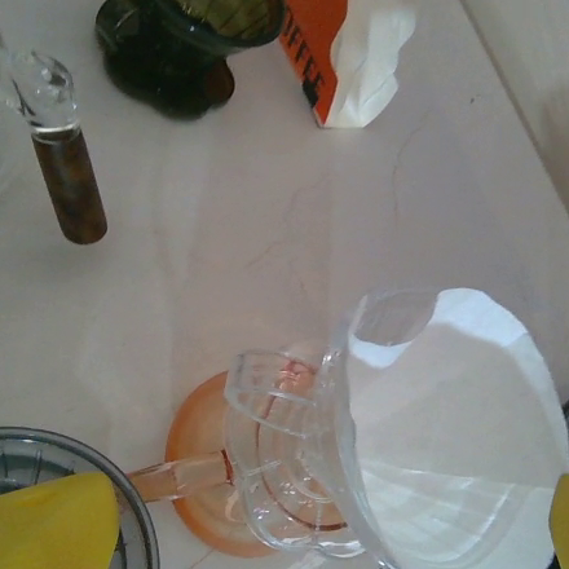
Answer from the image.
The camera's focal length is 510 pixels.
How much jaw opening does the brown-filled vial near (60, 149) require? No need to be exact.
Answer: 0.02 m
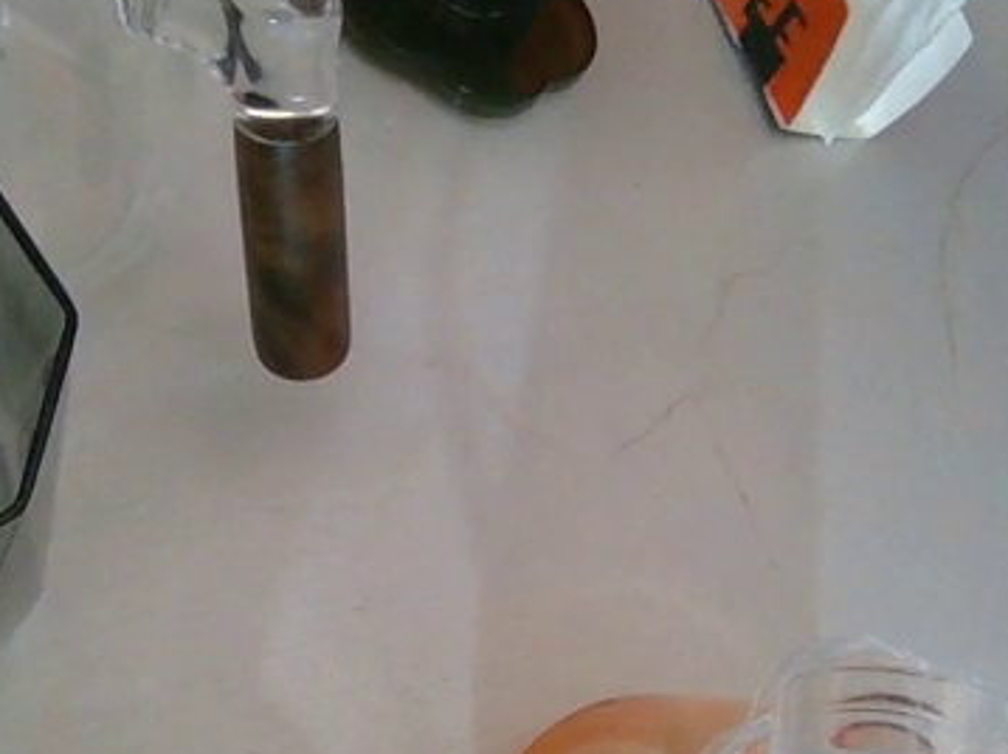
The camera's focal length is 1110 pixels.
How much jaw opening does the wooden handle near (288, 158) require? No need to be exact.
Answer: 0.02 m
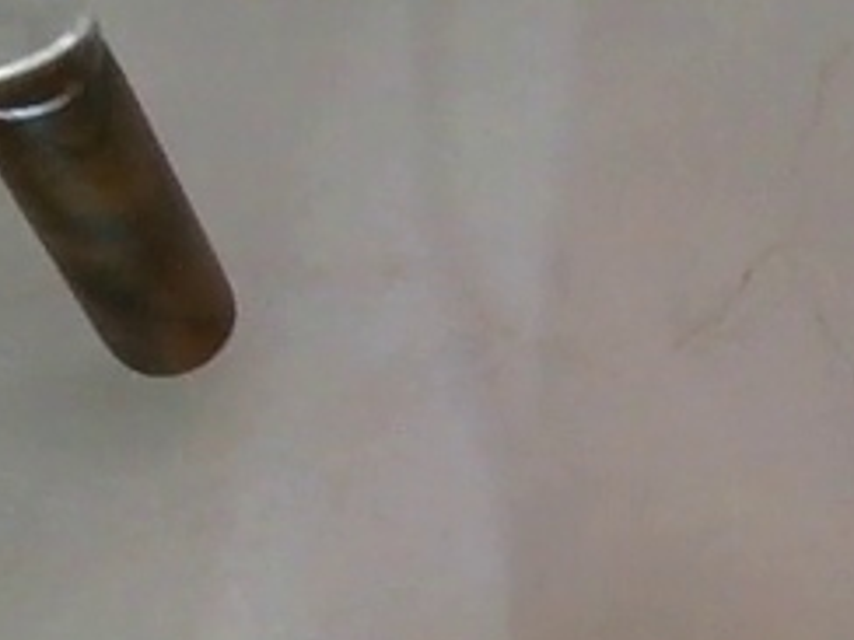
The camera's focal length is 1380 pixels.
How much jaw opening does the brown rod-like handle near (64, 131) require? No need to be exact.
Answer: 0.02 m
